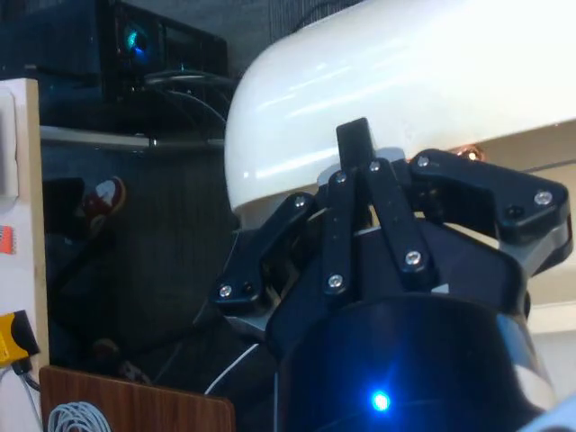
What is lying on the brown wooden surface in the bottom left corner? A coiled grey cable
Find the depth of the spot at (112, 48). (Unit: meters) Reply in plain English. The camera is 1.105m from the spot at (112, 48).
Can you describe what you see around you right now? My black gripper is in front of a large, glossy white object with a rounded end. To the left there is a dark floor with a black computer-like case and someone's foot in a shoe. Parts of a white table and a brown wooden surface show along the left and bottom edges.
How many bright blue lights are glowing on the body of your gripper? One
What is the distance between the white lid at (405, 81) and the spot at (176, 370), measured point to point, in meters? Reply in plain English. About 1.623m, straight-line.
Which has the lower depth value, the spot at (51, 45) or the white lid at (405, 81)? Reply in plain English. It's the white lid at (405, 81).
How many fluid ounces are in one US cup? 8 fluid ounces
